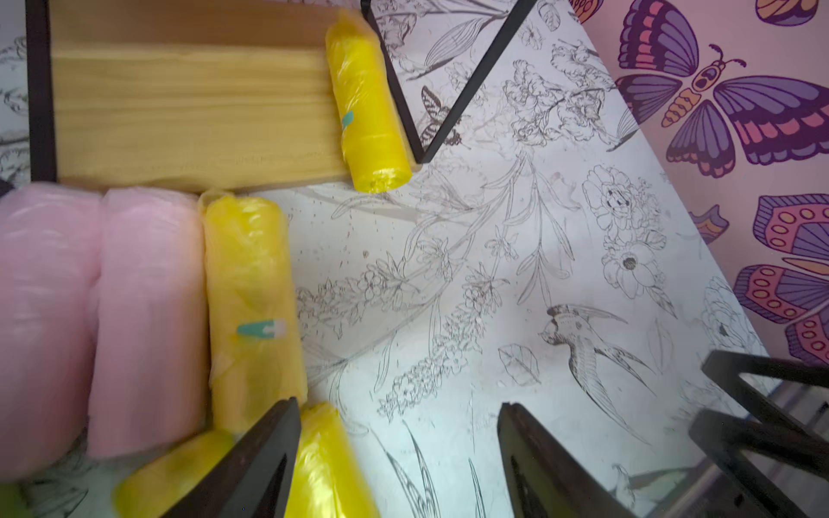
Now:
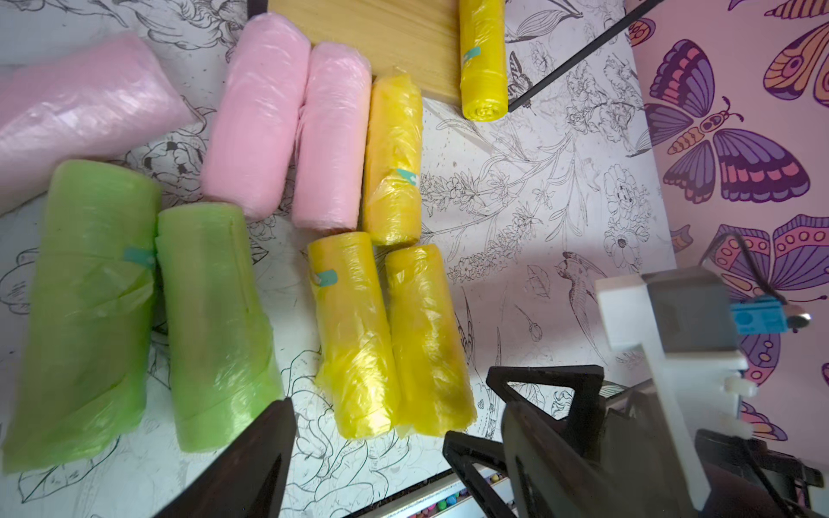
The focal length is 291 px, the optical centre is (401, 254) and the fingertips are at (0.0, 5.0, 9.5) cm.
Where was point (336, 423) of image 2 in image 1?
out of view
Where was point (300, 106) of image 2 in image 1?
[89, 288]
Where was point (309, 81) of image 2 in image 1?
[101, 248]
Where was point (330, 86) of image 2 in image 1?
[121, 250]
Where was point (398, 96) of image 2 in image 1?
[227, 224]
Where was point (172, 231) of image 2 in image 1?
out of view
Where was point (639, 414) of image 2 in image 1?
out of view
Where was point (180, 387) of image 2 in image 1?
out of view
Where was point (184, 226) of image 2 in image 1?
out of view
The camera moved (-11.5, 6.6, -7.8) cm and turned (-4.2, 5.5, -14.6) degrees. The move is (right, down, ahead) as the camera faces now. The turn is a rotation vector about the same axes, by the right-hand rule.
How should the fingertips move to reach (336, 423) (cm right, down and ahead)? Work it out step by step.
Match in image 1: out of view, so can't triangulate
Depth by eye ~ 21.1 cm
Right of the camera ~ -4.7 cm
Down from the camera ~ 11.5 cm
From the fingertips = (right, down, depth) - fingertips = (-4.7, 11.5, 21.1) - (0.0, 5.0, 9.5) = (-4.7, 6.5, 11.6) cm
Would closing now pinch that exact spot? no
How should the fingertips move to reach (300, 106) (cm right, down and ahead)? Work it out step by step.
Match in image 1: (89, 288)
Lens distortion: small
Without the rotation = (89, 288) rotated by (4.2, -5.5, 14.6) degrees = (25, 176)
Parallax in x = 25 - 300 = -275 px
Pixels from centre = 25 - 401 = -376 px
Depth = (focal length * move right - pixels from centre * move ahead) / parallax = (291 * (-11.5) - (-376) * (-7.8)) / (-275) = (-3346.5 - 2932.8) / (-275) = -6279.3 / (-275) = 22.8 cm
Right of the camera ~ -7.9 cm
Down from the camera ~ -10.8 cm
From the fingertips = (right, down, depth) - fingertips = (-7.9, -10.8, 22.8) - (0.0, 5.0, 9.5) = (-7.9, -15.8, 13.3) cm
Would closing now pinch that exact spot? no
